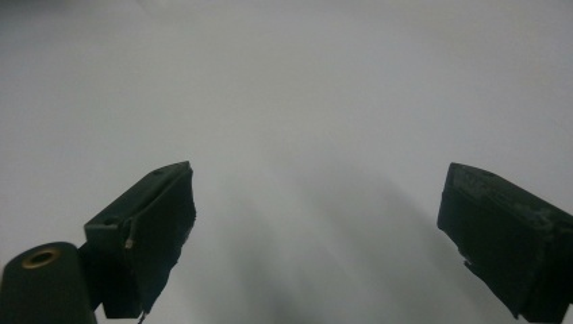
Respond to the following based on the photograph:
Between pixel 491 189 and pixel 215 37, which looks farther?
pixel 215 37

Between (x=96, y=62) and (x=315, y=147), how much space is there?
0.214 meters

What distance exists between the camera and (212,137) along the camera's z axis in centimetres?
19.6

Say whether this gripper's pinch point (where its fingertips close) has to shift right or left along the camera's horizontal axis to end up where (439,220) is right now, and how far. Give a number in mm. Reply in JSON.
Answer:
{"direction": "right", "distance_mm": 40}

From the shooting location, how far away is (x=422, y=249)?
0.473 ft

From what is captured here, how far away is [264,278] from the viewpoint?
5.48 inches

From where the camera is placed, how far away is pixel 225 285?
138mm

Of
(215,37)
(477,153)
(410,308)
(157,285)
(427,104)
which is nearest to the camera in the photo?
(157,285)

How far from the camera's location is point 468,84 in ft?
0.713

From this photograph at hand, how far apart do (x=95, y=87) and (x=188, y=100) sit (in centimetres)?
8.4

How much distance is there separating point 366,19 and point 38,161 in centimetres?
29.1

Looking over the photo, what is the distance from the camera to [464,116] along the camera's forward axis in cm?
19.7

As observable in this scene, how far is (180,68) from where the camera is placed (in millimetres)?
246

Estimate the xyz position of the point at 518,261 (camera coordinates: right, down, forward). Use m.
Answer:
(0.052, 0.022, 0.065)

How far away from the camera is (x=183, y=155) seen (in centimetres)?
18.8

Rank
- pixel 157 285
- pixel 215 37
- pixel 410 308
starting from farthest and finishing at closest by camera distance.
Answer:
pixel 215 37 → pixel 410 308 → pixel 157 285

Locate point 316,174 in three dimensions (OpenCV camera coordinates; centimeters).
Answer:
(1.8, 0.8, 17.4)

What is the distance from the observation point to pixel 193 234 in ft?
0.508

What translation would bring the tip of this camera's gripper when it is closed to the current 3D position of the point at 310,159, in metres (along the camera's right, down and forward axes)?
(0.006, -0.008, 0.069)

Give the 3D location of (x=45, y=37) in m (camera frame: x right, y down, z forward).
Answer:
(-0.239, -0.124, 0.290)

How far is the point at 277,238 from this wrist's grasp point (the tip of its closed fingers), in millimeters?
53

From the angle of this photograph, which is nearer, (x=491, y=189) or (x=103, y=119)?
(x=491, y=189)

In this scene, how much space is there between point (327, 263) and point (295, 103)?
11.7cm

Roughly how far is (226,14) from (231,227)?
23.9 cm

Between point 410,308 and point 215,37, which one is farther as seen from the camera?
point 215,37

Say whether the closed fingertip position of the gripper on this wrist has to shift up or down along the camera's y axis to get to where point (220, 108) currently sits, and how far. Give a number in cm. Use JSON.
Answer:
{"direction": "up", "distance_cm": 4.5}

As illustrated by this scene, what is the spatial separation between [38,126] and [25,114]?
2.2 cm
